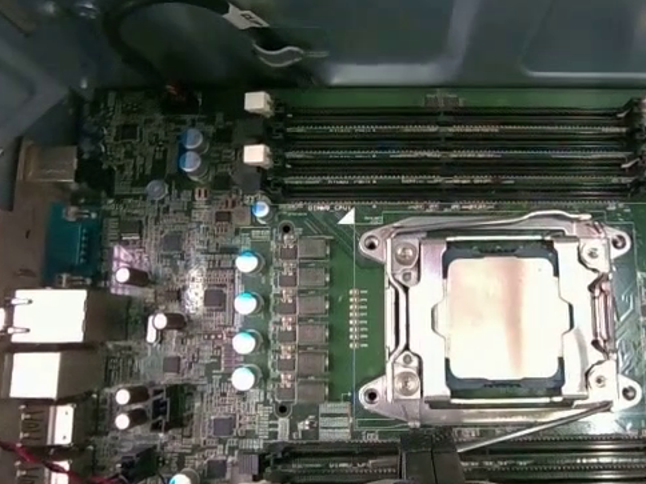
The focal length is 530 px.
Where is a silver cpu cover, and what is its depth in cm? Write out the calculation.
Location: (501, 323)
Edges: (386, 323), (612, 313)
Span in pixels = √((612 - 386)² + (323 - 313)²) = 226 px
Physical span ≈ 8.2 cm
Depth = focal length × physical span / span in pixels = 530 × 8.2 / 226 = 19.2 cm
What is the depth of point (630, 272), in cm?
20.0
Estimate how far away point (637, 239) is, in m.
0.202
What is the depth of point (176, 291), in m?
0.194
